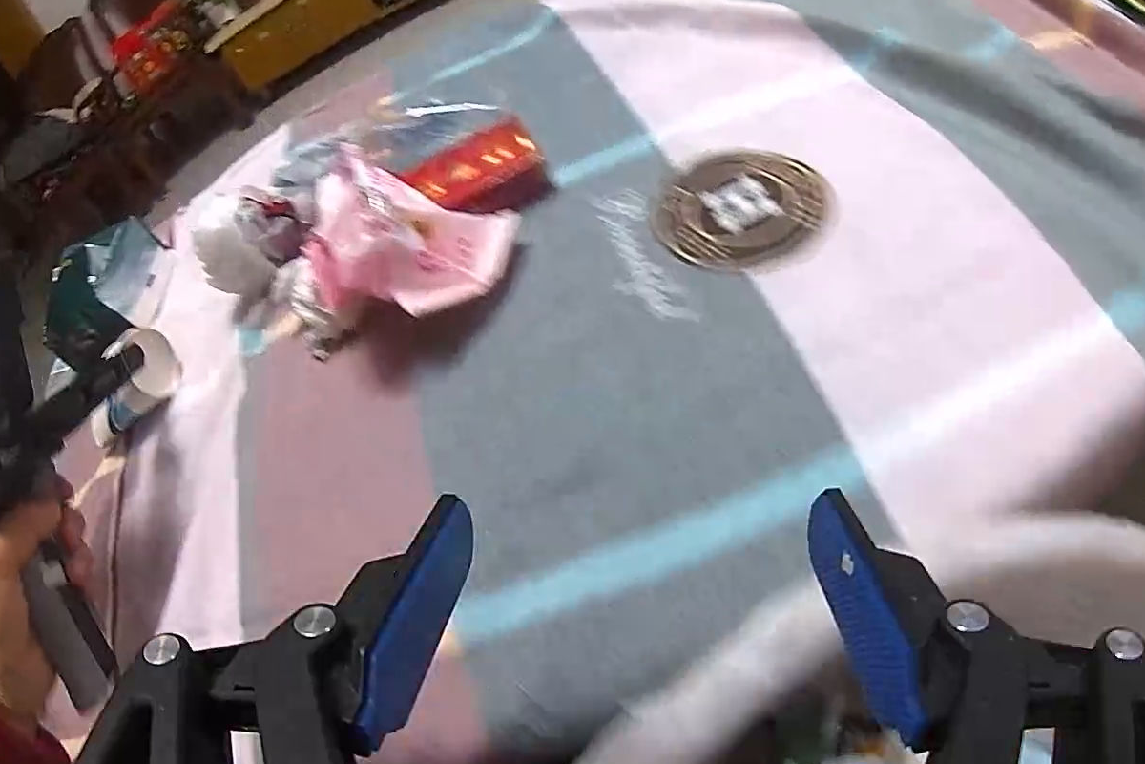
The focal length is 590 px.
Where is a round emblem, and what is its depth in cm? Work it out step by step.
Pixel: (736, 211)
Edges: (655, 211), (827, 211)
Size in the image = 827 − 655 = 172 px
Actual size ≈ 8.2 cm
Distance = focal length × actual size / size in the image = 590 × 8.2 / 172 = 28.1 cm
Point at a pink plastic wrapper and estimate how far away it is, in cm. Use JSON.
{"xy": [385, 241], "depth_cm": 23.4}
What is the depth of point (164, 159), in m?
1.940
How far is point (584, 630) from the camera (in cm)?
18.1
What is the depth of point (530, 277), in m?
0.276
